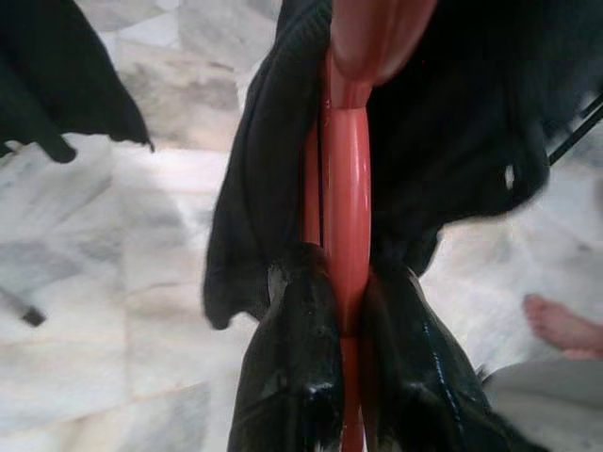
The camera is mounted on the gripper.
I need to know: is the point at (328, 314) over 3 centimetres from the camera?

Yep.

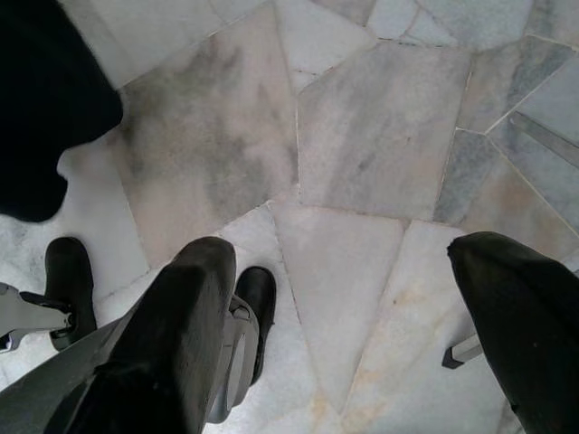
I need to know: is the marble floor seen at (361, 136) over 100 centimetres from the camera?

Nope.

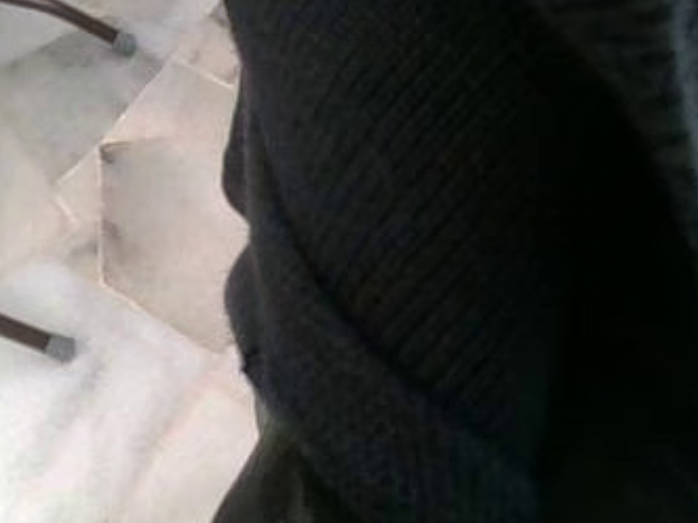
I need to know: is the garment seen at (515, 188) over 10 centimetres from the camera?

Nope.

